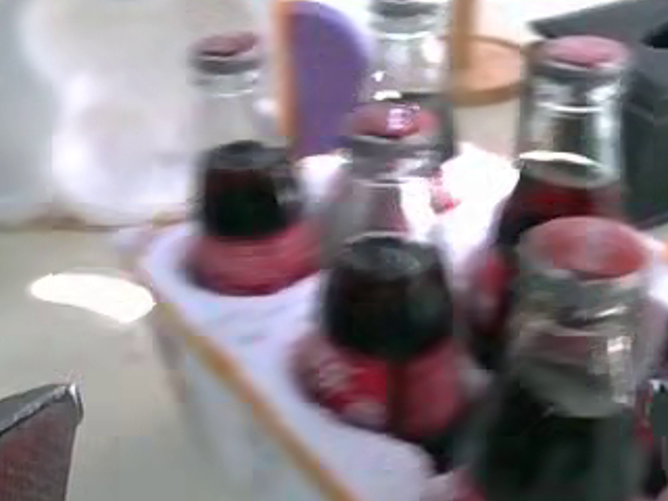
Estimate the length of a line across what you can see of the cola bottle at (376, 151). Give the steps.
Physical span ~ 3.8 cm
Endpoints: (375, 103), (379, 230)
Span in pixels = sqrt((379 - 375)**2 + (230 - 103)**2) = 127 px
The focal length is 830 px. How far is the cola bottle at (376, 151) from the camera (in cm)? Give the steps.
Distance = focal length * physical span / span in pixels = 830 * 3.8 / 127 = 24.8 cm
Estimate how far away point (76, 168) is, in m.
0.530
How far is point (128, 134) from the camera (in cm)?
51.3
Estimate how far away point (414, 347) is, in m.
0.254
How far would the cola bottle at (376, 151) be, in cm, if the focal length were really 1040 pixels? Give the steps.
Distance = focal length * physical span / span in pixels = 1040 * 3.8 / 127 = 31.1 cm
